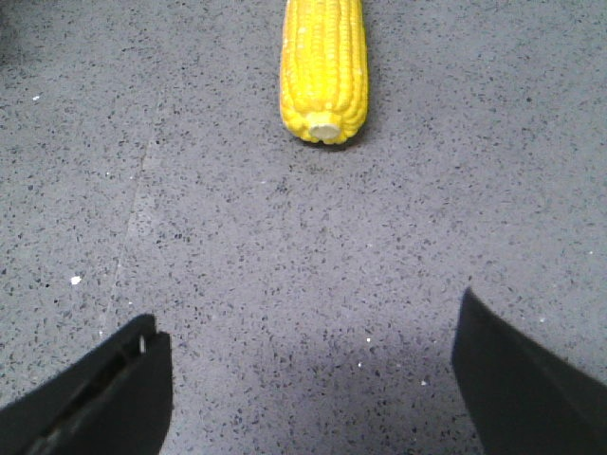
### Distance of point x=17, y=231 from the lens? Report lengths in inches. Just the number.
10.3

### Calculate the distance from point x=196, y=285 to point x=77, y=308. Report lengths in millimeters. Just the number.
61

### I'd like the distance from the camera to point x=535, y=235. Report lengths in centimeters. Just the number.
26.0

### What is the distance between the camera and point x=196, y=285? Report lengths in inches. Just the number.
9.7

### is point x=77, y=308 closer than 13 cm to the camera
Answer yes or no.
no

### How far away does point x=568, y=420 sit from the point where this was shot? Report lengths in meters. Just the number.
0.069

